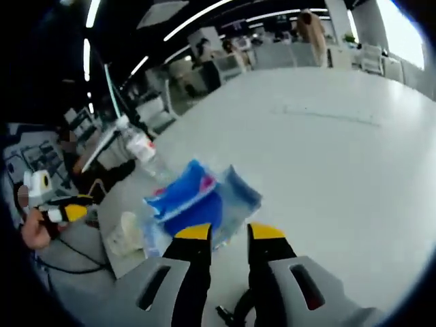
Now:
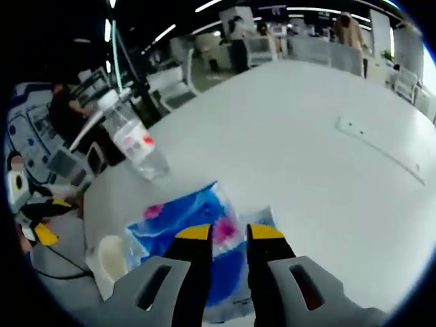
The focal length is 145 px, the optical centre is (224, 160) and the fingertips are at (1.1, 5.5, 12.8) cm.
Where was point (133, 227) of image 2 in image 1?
[147, 197]
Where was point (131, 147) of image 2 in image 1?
[141, 151]
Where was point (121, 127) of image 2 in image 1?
[133, 138]
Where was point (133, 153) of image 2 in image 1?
[142, 155]
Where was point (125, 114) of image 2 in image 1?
[134, 129]
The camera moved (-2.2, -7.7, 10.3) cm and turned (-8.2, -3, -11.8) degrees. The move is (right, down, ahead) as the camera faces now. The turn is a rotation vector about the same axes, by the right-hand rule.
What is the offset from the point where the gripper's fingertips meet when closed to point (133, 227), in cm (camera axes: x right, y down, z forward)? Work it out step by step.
In image 1: (147, 197)
Lens distortion: too large to triangulate
Depth by eye ≈ 14.1 cm
Right of the camera ≈ -11.5 cm
Down from the camera ≈ 8.5 cm
From the fingertips = (right, down, depth) - fingertips = (-11.5, 8.5, 14.1) - (1.1, 5.5, 12.8) = (-12.6, 3.0, 1.3) cm
If I closed now, would that point be between the fingertips? no
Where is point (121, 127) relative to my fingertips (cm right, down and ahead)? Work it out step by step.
In image 1: (133, 138)
Lens distortion: too large to triangulate
Depth by eye ≈ 16.1 cm
Right of the camera ≈ -14.4 cm
Down from the camera ≈ -4.6 cm
From the fingertips = (right, down, depth) - fingertips = (-14.4, -4.6, 16.1) - (1.1, 5.5, 12.8) = (-15.5, -10.1, 3.3) cm
If I closed now, would that point be between the fingertips? no
